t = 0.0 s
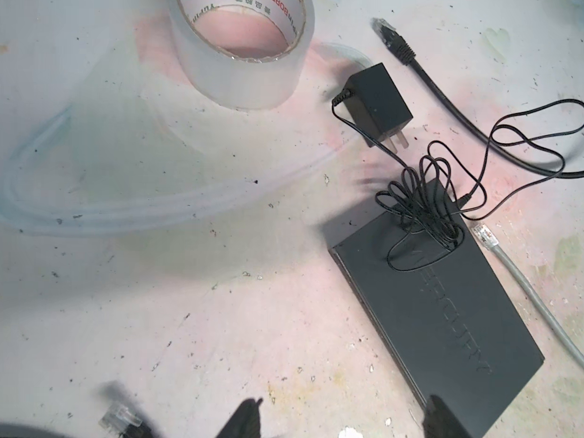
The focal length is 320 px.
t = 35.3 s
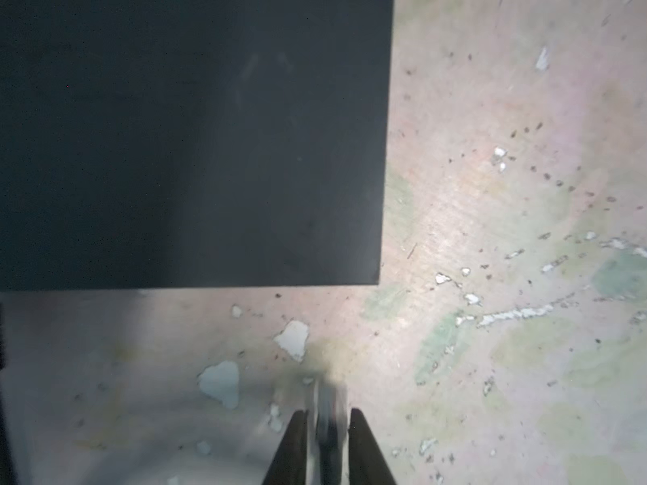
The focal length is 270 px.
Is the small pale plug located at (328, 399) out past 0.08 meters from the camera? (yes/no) Yes
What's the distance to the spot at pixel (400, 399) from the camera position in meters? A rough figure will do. 0.12 meters
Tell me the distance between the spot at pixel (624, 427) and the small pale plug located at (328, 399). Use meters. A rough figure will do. 0.15 meters
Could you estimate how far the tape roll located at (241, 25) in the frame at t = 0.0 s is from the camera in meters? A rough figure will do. 0.26 meters
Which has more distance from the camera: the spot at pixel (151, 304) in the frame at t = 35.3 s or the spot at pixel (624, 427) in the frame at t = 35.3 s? The spot at pixel (624, 427) in the frame at t = 35.3 s
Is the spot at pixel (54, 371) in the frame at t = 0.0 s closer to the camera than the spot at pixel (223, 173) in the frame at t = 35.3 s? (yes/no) No
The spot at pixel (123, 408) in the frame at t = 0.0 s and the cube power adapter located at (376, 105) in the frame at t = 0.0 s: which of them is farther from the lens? The cube power adapter located at (376, 105) in the frame at t = 0.0 s
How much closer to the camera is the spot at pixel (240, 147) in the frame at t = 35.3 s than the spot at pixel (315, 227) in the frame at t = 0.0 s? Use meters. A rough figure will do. 0.16 meters
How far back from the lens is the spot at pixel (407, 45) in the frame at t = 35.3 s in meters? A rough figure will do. 0.09 meters
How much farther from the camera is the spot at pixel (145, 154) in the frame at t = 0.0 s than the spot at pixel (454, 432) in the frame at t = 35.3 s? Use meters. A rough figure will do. 0.11 meters
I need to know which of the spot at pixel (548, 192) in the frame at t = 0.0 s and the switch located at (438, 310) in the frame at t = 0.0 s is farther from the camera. The spot at pixel (548, 192) in the frame at t = 0.0 s
